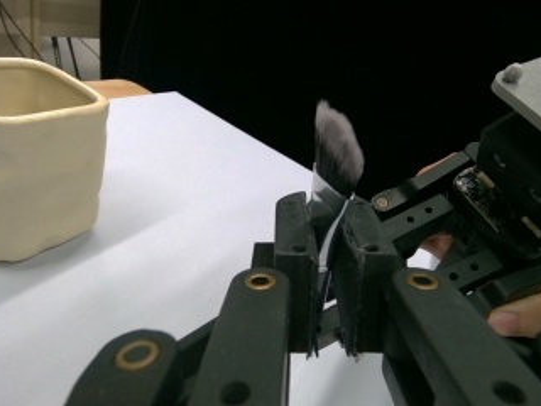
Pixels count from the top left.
How far apart, point to point, are point <169, 56> and point <134, 217>?
[1] 57.0 centimeters
[2] 100.0 centimeters
[3] 32.5 centimeters
[4] 18.6 centimeters
2
How much distance lies between point <249, 215> and point <459, 249>, point to point?
[1] 11.0 centimeters
[2] 102.6 centimeters
[3] 48.7 centimeters
[4] 23.1 centimeters
4
So which is further, point <508, 120> or point <215, 124>?
[1] point <508, 120>
[2] point <215, 124>
2
Could you work out the distance between point <508, 120> and point <360, 369>?
[1] 57.6 centimeters
[2] 33.8 centimeters
[3] 11.6 centimeters
[4] 19.8 centimeters
4
Need depth of point <459, 249> from the camera.
[1] 4.1 centimeters
[2] 17.8 centimeters
[3] 8.5 centimeters
2
